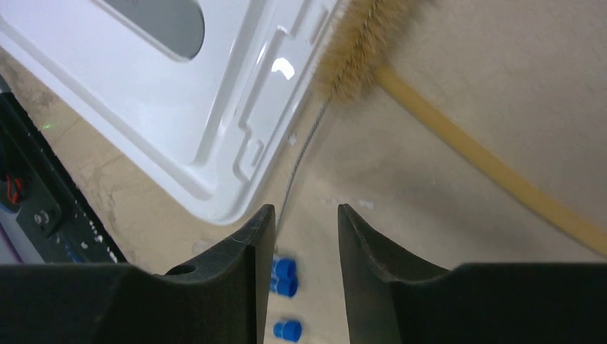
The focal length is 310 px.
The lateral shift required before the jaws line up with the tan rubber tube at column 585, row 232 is 11.6 cm to the right.
